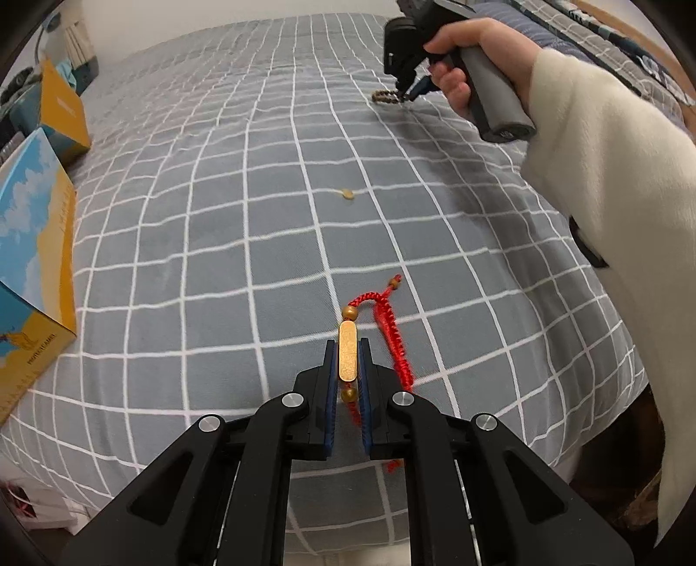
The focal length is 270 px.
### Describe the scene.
A black two-jawed gripper holds a gold-coloured bar on a red braided cord over a grey bedspread with a white grid pattern. At the upper right, a hand in a cream sleeve holds another dark device near a small beaded item. Blue and yellow boxes stand at the left edge.

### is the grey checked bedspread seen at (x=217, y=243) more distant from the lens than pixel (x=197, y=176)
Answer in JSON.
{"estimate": false}

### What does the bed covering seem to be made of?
It seems to be made of woven fabric.

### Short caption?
Gripper grasping a red cord bracelet

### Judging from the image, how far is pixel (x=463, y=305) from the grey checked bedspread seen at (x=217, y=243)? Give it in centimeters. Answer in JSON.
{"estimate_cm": 17.3}

